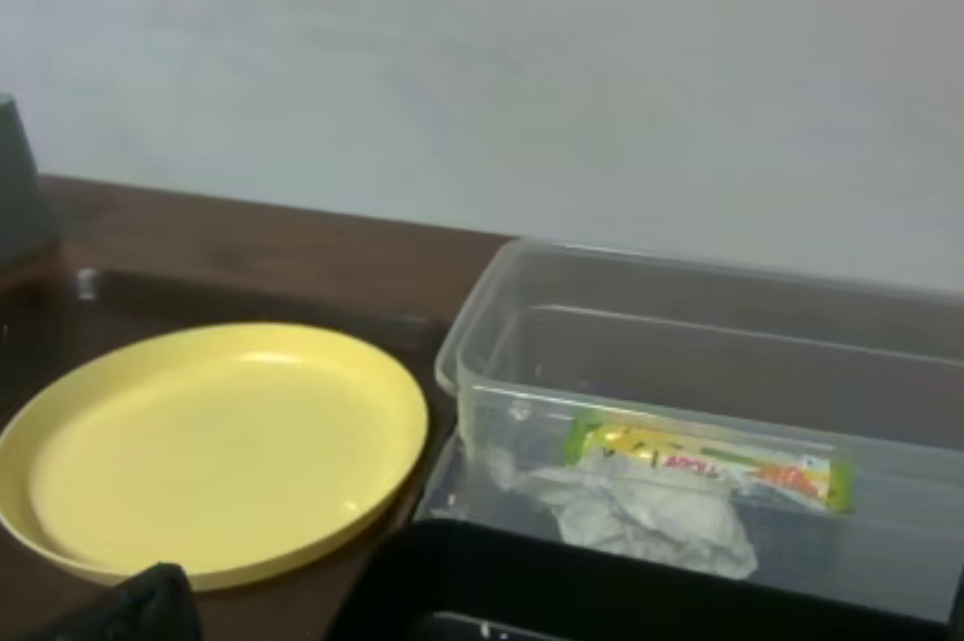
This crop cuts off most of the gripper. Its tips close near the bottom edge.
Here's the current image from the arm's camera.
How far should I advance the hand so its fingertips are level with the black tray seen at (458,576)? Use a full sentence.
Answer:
Projected onto the approach axis, the distance from the fingertips to the black tray seen at (458,576) comes to 6 inches.
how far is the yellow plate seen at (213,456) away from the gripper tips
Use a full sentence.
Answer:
The yellow plate lies roughly 12 inches from the fingertips.
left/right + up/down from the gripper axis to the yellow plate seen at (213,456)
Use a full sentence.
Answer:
To line the gripper up with the yellow plate seen at (213,456) in its own frame, it should move 6 inches to the left and 5 inches down.
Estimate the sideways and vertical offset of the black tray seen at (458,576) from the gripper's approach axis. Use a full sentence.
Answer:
Aligning the claw with the black tray seen at (458,576) in the tool frame takes 2 inches to the left and 5 inches down.
